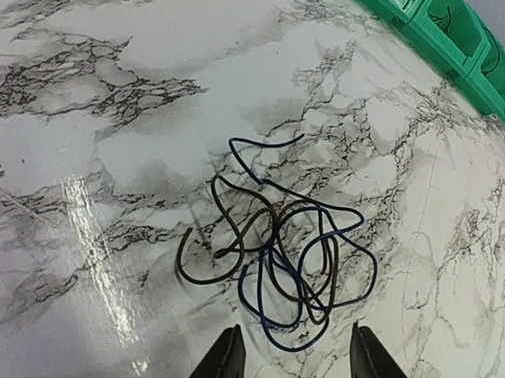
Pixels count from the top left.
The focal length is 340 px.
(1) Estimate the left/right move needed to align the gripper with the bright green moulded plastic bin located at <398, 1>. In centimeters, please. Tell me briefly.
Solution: 12.7 centimeters to the right, more or less.
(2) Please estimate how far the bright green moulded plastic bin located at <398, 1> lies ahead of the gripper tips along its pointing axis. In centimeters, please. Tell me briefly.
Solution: About 36.0 centimeters.
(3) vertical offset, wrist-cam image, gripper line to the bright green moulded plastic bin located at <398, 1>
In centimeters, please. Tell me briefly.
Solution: Should be 12.0 centimeters up.
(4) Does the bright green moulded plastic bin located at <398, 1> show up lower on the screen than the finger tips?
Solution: No.
